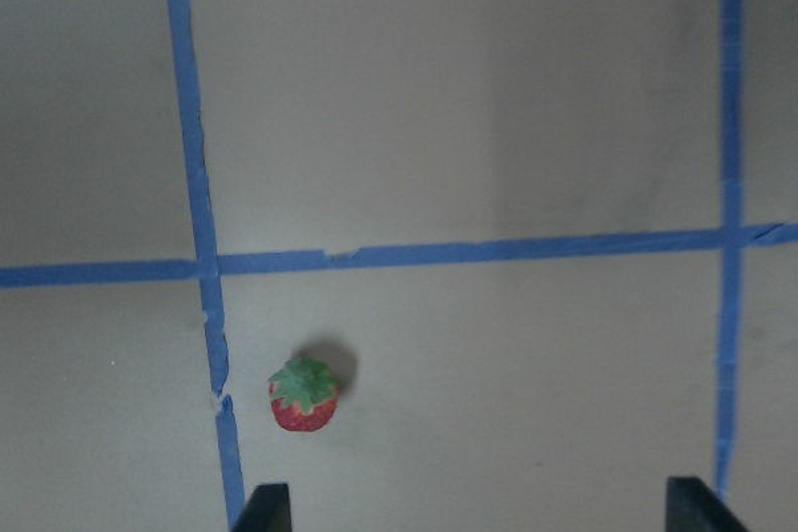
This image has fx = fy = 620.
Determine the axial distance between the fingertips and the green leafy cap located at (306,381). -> 11.0 cm more.
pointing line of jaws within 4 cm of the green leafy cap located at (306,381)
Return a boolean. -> False
